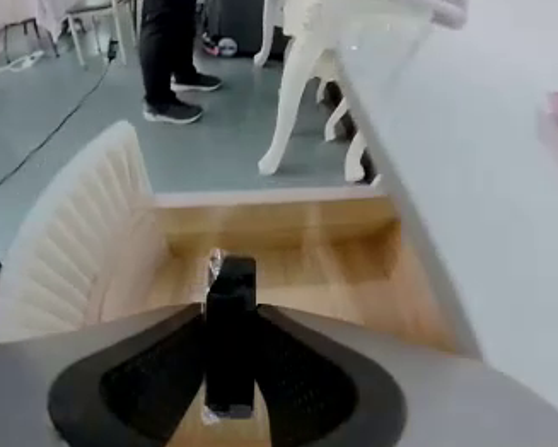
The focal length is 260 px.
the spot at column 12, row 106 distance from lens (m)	1.058
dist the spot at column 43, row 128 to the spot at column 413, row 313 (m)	1.744
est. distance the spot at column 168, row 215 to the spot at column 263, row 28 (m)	1.744
